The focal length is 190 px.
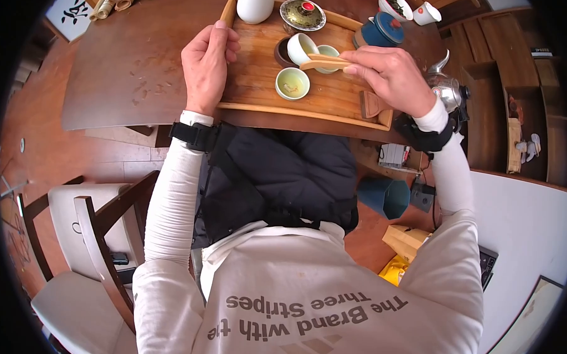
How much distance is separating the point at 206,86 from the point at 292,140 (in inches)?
13.30

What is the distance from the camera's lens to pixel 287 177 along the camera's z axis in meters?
0.42

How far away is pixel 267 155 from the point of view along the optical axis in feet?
1.39

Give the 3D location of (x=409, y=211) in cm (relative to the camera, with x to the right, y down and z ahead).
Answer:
(98.9, 27.8, 127.0)

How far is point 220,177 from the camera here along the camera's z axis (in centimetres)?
39.4

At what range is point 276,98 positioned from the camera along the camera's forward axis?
12.68 inches

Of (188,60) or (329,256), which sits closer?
(188,60)

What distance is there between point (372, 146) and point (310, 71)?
694mm

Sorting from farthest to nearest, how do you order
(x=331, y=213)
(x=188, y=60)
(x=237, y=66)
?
1. (x=331, y=213)
2. (x=237, y=66)
3. (x=188, y=60)

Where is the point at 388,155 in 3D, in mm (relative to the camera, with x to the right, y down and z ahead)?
(511, -105, 840)

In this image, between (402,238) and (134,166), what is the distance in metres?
1.76

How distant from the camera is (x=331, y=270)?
282 millimetres

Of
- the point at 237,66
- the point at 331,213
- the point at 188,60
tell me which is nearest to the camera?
the point at 188,60

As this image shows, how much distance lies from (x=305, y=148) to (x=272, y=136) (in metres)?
0.10

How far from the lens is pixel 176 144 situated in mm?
221

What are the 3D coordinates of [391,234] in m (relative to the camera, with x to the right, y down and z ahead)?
(0.796, 0.429, 1.225)

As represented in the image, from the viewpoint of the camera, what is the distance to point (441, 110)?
18.1 centimetres

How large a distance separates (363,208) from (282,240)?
103.2 centimetres

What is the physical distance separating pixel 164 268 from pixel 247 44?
1.280 ft

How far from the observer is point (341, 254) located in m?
0.39

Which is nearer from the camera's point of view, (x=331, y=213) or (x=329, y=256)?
(x=329, y=256)

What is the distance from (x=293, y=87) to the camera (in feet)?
1.03

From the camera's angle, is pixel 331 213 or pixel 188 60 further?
pixel 331 213
